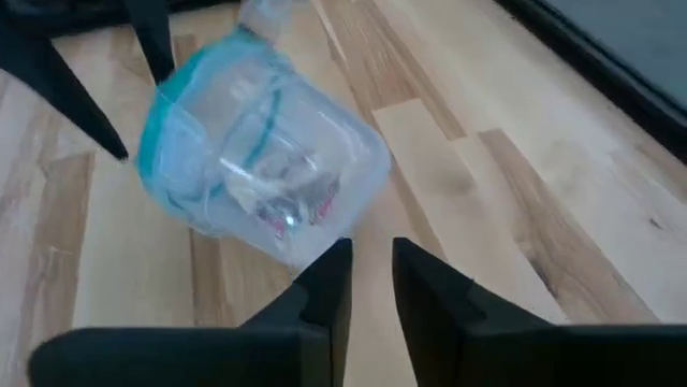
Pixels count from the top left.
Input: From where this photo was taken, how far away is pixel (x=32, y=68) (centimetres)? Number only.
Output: 13.5
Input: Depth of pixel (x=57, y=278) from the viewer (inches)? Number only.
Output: 8.3
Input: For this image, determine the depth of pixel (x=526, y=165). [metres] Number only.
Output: 0.240
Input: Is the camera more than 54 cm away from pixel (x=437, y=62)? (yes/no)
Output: no
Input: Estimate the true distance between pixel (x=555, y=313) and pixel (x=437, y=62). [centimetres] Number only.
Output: 22.1
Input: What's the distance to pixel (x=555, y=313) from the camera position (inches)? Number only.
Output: 7.2
